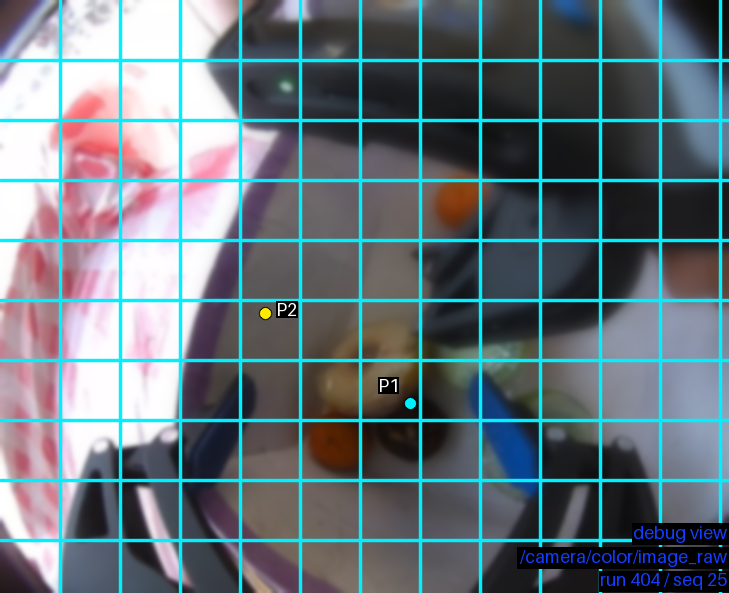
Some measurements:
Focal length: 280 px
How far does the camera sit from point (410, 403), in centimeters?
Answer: 14.6 cm
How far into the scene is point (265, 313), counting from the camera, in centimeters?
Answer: 12.1 cm
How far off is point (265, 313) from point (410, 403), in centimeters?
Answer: 9.0 cm
